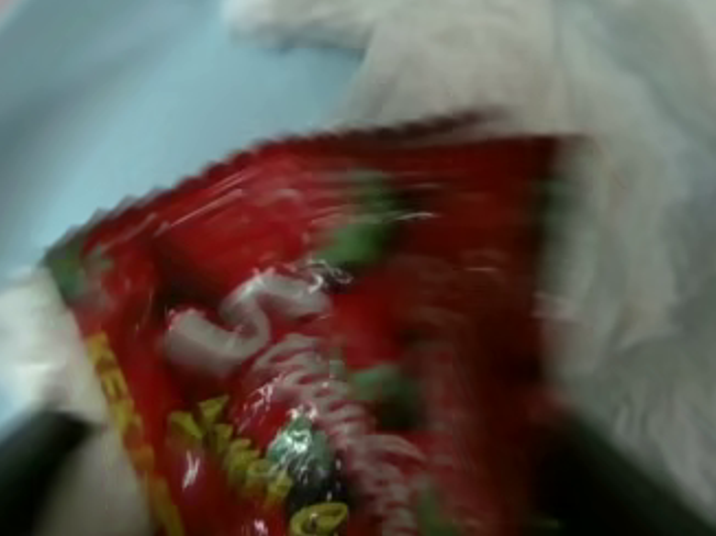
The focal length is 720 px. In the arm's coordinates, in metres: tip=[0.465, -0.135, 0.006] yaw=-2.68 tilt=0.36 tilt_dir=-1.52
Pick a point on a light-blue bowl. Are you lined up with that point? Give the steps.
Light-blue bowl: pixel (88, 88)
Where the gripper would land: (306, 417)
Offset right in the image ≈ -0.029 m
Offset up in the image ≈ 0.043 m
Image right, in the arm's axes = (cos(yaw), sin(yaw)) = (cos(-2.68), sin(-2.68)) = (-0.895, -0.445)
Image up, in the arm's axes = (-sin(yaw), cos(yaw)) = (0.445, -0.895)
Move = offset right × image right + offset up × image up = -0.029 × (-0.895, -0.445) + 0.043 × (0.445, -0.895) = (0.045, -0.026) m
New position = tip + move = (0.465, -0.135) + (0.045, -0.026) = (0.510, -0.161) m
Distance to move = √(0.045² + (-0.026)²) = 0.052 m
Lined up (within 0.02 m)? 0.052 ≥ 0.02, so no
